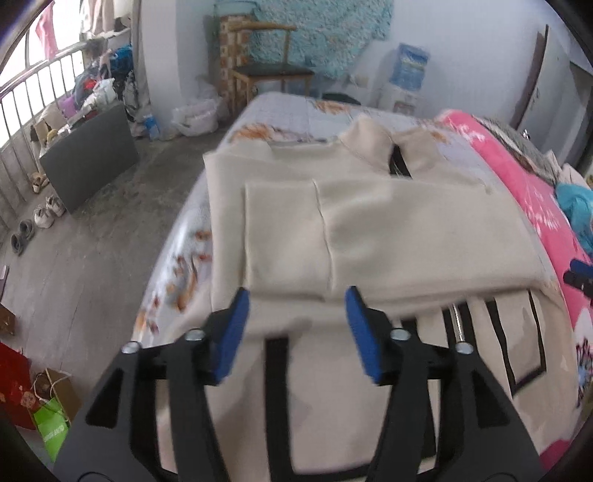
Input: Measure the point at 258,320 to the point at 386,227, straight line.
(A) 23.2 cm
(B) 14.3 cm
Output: B
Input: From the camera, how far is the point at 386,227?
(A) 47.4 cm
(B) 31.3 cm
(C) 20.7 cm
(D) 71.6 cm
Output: C
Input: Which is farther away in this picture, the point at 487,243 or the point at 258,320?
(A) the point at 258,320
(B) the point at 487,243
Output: B
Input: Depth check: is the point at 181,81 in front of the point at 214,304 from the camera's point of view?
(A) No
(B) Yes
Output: A
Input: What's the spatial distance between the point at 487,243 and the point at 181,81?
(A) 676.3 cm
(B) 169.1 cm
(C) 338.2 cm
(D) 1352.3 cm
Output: B
